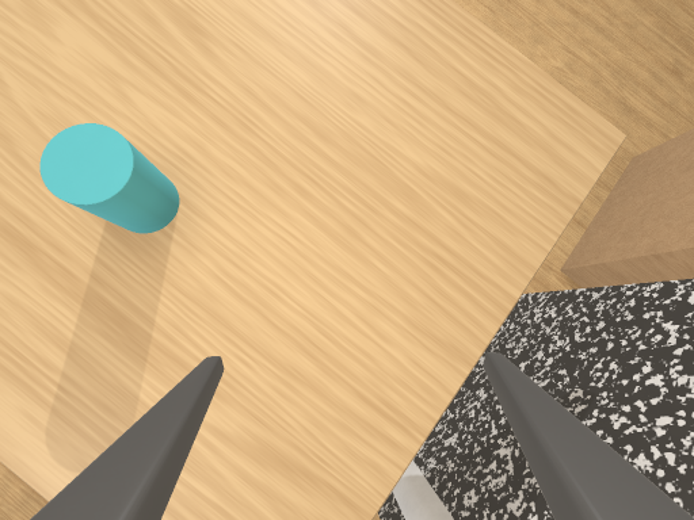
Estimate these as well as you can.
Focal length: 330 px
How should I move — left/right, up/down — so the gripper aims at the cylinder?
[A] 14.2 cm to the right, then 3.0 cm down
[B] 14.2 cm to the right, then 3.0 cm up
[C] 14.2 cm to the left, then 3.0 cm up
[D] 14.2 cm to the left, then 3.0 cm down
[C]
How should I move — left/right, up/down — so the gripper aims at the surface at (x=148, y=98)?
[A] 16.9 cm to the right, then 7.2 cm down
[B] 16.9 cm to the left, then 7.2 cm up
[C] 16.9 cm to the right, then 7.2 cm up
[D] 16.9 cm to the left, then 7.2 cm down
[B]
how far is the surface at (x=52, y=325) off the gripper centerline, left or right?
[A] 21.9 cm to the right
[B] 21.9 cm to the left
[B]
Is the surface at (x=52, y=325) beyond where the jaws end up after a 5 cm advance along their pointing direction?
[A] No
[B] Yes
[B]
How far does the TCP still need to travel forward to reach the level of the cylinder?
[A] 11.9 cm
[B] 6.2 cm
[A]
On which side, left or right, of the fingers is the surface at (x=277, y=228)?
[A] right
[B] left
[B]
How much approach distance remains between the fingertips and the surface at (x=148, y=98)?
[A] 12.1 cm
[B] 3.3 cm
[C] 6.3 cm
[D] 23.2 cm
[D]
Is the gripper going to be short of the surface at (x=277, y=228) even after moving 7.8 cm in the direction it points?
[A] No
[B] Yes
[B]
